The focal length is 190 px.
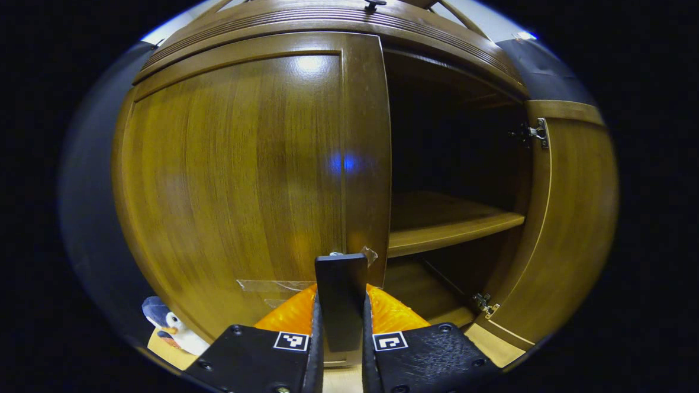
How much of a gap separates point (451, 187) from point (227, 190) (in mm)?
421

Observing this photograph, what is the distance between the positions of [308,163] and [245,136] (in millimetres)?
49

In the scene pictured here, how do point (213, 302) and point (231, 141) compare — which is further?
point (213, 302)

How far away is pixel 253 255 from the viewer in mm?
125

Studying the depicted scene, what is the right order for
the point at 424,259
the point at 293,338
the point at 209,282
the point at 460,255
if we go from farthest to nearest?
the point at 424,259
the point at 460,255
the point at 209,282
the point at 293,338

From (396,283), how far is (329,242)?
15.66 inches

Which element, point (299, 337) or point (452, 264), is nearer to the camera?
point (299, 337)

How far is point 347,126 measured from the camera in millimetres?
120

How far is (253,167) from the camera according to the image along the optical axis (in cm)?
11.3

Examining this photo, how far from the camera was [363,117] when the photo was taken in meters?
0.120

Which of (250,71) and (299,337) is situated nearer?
(299,337)

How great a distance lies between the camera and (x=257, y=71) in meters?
0.095

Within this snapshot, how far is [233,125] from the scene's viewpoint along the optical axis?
102 mm

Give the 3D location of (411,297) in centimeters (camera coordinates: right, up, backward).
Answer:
(15.0, -27.3, -37.9)

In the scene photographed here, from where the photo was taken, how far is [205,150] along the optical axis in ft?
0.329

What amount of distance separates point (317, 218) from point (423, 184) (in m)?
0.366

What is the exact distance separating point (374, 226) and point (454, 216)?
0.148 meters

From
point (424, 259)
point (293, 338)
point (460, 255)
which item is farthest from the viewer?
point (424, 259)

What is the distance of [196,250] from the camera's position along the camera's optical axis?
0.112 m

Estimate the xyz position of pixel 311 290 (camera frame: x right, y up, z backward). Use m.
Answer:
(-0.027, -0.077, -0.120)

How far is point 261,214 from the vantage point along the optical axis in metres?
0.119

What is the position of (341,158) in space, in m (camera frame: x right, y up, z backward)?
(-0.005, 0.029, -0.124)

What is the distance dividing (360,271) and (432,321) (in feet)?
1.134
